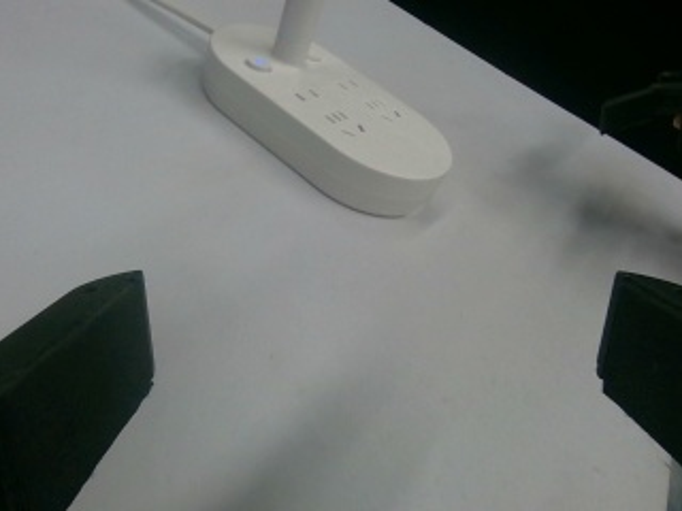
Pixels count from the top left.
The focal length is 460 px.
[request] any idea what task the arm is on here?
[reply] unclear, maybe approaching the power strip
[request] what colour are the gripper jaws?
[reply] very dark, almost black
[request] Work out how far the sockets at pixel <350, 113> is from the camera's viewpoint.
[reply] 11.0 inches
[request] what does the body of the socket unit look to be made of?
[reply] It looks like smooth moulded plastic.
[request] how far the sockets at pixel <350, 113> from point <188, 454>
[reply] 8.1 inches
